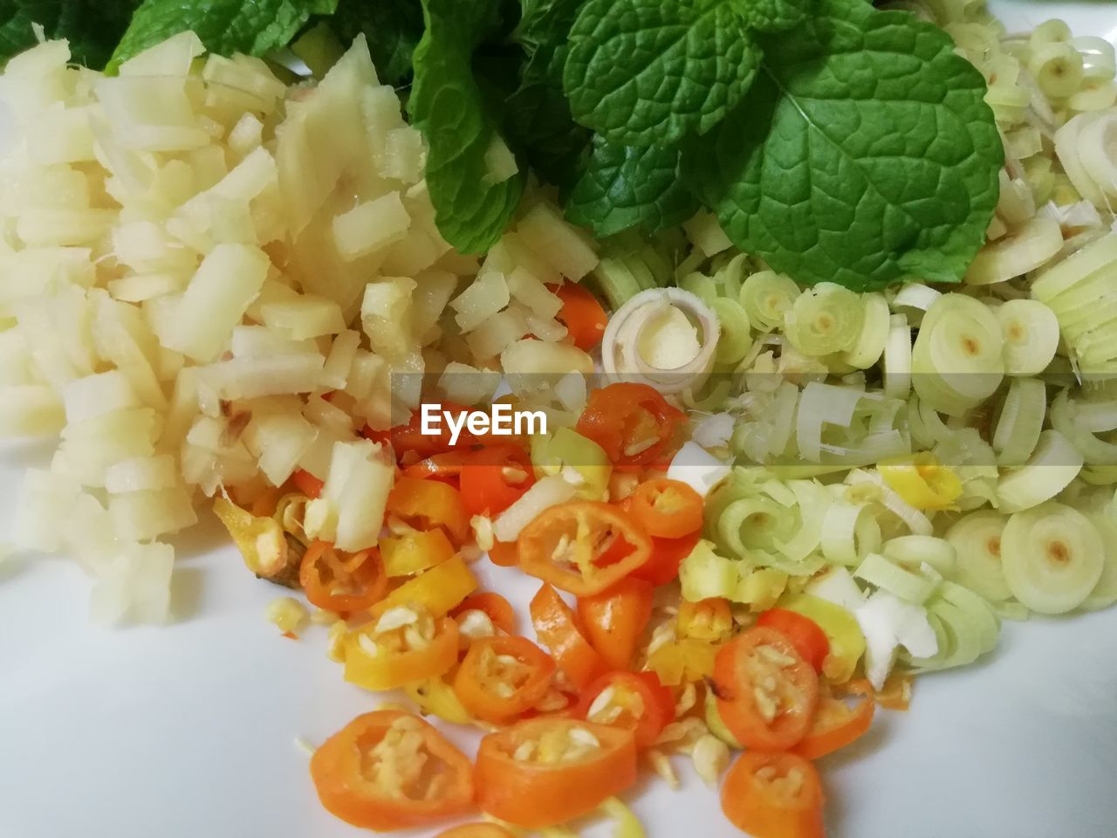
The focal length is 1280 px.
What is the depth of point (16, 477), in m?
0.121
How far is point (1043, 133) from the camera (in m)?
0.131
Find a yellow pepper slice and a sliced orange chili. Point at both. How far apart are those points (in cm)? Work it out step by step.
Yellow pepper slice: pixel (433, 589), depth ~ 11.4 cm
Sliced orange chili: pixel (551, 770), depth ~ 10.2 cm
Difference in the image plane ~ 1.7 cm
Depth difference = 11.4 - 10.2 = 1.2 cm
Distance = sqrt(difference in the image plane**2 + depth difference**2) = sqrt(1.7**2 + 1.2**2) = 2.1 cm
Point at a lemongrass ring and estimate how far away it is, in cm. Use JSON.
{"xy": [662, 354], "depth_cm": 12.9}
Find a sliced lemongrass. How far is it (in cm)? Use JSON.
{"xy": [957, 354], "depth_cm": 11.9}
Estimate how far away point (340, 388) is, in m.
0.122
